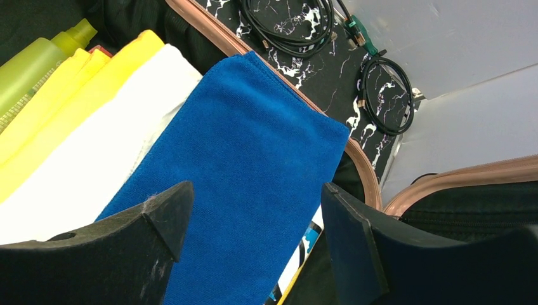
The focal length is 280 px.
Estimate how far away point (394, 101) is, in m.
0.524
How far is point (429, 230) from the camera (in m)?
0.298
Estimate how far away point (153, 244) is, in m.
0.099
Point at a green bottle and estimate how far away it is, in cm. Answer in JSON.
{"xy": [26, 71], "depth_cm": 22.1}
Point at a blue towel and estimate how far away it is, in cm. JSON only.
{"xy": [247, 143], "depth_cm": 24.0}
